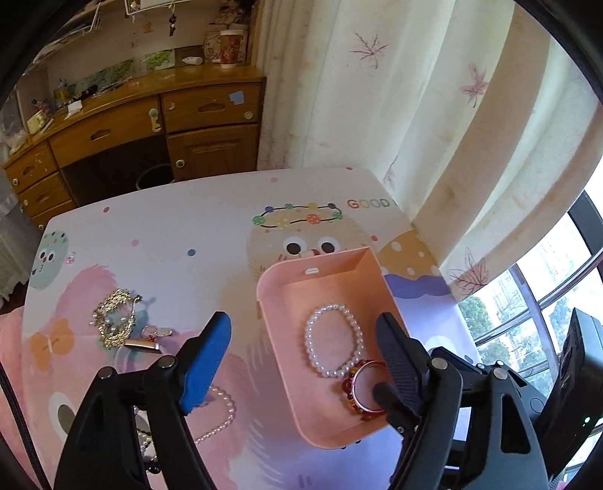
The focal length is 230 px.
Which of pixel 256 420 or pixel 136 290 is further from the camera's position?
pixel 136 290

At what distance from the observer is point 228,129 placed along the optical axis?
699mm

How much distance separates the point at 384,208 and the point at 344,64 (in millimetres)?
249

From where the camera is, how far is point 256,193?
338mm

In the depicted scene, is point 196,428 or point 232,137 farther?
point 232,137

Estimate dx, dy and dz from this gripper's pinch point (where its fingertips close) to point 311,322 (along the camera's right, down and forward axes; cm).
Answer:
(1.1, 3.5, 10.5)

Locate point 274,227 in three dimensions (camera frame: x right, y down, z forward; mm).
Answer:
(-35, -38, 306)

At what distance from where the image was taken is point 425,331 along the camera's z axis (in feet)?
0.825

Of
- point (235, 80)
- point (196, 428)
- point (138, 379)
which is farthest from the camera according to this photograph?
point (235, 80)

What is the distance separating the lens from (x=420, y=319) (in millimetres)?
260

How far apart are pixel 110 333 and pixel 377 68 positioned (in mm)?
501

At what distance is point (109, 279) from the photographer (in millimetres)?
219

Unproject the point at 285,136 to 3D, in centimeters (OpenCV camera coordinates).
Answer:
(-4.1, -32.4, 57.2)

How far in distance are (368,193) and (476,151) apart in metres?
0.212

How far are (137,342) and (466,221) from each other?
397mm

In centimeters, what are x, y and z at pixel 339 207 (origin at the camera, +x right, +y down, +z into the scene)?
(6.0, -7.5, 35.1)

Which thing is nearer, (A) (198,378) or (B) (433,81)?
(A) (198,378)

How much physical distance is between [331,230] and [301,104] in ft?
0.929

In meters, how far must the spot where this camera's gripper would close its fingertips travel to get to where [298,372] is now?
0.107

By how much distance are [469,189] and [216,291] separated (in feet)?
1.064

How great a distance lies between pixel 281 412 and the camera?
0.182 m

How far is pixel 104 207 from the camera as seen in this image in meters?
0.278

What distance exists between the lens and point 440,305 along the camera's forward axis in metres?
0.277

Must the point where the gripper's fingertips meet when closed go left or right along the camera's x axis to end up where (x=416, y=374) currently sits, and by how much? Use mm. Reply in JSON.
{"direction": "right", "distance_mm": 42}

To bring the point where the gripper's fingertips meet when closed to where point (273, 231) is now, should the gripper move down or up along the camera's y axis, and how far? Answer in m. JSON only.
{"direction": "up", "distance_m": 0.067}

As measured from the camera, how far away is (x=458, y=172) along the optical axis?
22.9 cm

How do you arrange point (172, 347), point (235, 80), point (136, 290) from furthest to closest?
point (235, 80) → point (136, 290) → point (172, 347)
